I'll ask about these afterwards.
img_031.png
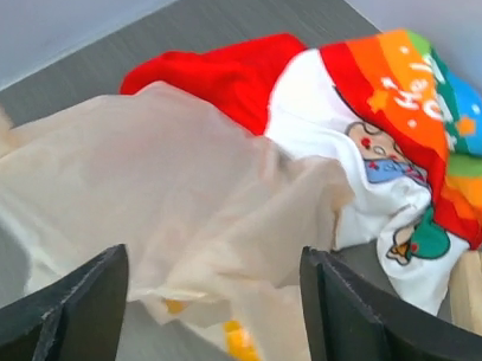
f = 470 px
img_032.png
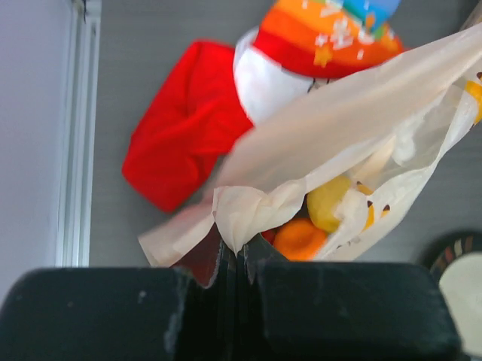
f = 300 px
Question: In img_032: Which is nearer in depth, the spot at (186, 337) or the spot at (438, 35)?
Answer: The spot at (186, 337).

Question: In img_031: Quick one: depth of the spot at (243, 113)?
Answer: About 59.1 centimeters.

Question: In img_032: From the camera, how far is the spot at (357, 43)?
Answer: About 41.9 centimeters.

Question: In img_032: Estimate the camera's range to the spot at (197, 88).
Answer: About 45.2 centimeters.

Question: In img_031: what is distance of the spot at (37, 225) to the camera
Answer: About 33.8 centimeters.

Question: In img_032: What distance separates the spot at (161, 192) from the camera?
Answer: About 44.3 centimeters.

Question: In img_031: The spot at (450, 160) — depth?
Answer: About 55.9 centimeters.

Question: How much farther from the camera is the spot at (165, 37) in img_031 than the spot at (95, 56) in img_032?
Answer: 22.2 centimeters.

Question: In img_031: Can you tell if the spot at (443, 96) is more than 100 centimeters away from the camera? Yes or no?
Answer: No.

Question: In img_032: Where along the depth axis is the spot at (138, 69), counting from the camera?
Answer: About 48.8 centimeters.

